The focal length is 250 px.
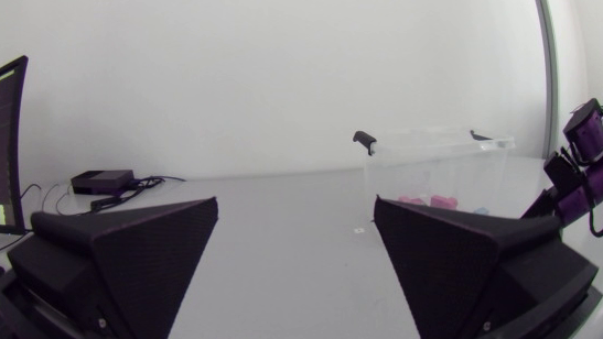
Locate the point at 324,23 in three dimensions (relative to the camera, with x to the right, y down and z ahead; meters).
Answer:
(0.076, -0.455, 0.686)

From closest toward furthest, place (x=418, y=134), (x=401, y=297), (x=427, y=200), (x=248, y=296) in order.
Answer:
(x=401, y=297), (x=248, y=296), (x=427, y=200), (x=418, y=134)

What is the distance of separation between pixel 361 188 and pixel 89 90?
39.95 inches

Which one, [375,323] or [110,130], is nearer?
[375,323]

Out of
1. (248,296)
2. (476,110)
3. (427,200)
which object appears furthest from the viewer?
(476,110)

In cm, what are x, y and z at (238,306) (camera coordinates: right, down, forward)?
(-8.0, 18.3, 28.7)

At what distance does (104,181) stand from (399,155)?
0.813 m

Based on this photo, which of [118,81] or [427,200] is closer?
[427,200]

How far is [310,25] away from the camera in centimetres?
68.5

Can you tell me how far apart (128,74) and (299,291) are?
0.841 metres

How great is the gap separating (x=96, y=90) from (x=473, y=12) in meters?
1.533

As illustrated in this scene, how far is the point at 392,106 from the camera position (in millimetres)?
785

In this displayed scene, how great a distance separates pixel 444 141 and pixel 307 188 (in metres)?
0.380

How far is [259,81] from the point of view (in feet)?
2.376

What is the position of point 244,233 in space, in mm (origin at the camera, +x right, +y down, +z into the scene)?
(-110, 128, 469)

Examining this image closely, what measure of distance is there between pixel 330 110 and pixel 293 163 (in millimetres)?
206

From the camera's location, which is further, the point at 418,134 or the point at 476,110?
the point at 476,110

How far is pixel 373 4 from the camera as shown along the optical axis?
675mm

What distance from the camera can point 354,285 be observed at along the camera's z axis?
319 millimetres

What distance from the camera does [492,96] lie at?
81.3cm

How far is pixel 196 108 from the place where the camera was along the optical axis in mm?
728

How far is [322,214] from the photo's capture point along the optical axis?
538mm

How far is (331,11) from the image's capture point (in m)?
0.674
